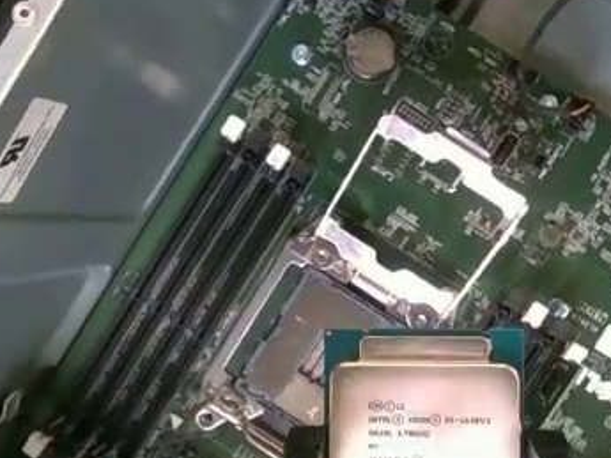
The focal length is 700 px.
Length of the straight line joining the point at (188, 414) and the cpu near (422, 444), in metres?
I get 0.159 m.
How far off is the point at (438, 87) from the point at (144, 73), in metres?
About 0.120 m apart.
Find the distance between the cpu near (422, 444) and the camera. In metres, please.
It's 0.151 m away.
